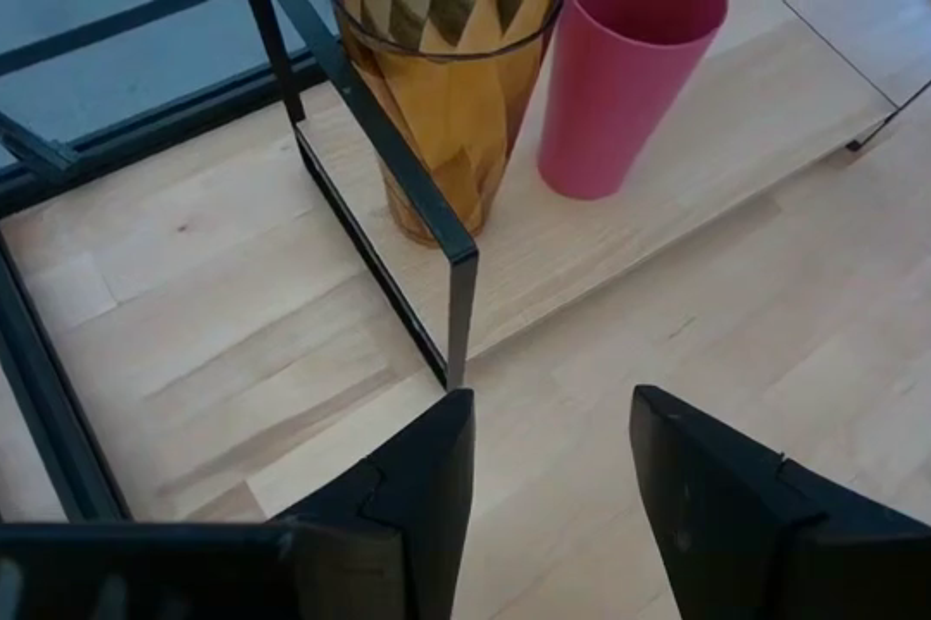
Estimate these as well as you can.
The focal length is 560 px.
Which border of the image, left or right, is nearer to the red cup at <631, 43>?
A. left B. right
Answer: B
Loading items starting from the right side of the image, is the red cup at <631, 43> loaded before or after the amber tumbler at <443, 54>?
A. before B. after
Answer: A
